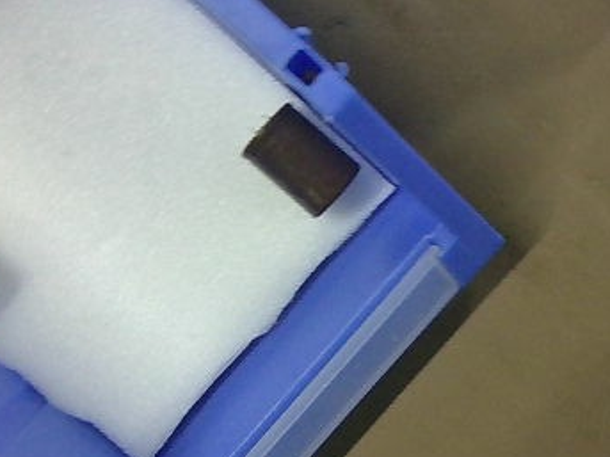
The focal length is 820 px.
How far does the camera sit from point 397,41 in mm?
384

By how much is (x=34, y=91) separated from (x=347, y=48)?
13.8 centimetres

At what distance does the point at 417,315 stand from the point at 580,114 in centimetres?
13.3

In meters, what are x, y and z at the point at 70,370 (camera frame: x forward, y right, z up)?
(0.380, -0.103, -0.063)

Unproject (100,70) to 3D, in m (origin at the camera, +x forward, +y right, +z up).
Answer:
(0.365, -0.086, 0.068)

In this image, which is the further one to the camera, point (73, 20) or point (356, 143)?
point (73, 20)

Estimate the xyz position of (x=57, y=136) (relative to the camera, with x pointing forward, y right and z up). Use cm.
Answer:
(36.9, -10.5, 4.0)

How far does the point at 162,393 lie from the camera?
1.254ft

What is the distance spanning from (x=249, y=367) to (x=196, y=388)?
2.6cm

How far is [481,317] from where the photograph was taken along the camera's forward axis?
0.401 meters

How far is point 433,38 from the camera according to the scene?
0.383m

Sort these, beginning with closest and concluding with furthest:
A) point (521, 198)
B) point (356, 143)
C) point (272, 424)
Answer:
point (356, 143) < point (272, 424) < point (521, 198)

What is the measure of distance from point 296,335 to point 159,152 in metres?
0.100

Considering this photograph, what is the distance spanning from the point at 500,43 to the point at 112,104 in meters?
0.178

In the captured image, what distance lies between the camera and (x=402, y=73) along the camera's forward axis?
386mm

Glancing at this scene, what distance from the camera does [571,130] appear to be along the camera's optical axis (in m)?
0.386

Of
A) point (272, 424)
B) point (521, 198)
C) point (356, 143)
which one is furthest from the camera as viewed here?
point (521, 198)

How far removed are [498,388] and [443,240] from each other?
0.113 metres

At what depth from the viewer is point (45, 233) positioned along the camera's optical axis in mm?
373

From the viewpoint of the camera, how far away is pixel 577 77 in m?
0.383

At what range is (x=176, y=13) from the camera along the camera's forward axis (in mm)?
357

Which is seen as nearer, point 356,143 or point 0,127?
point 356,143

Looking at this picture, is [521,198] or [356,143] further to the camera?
[521,198]
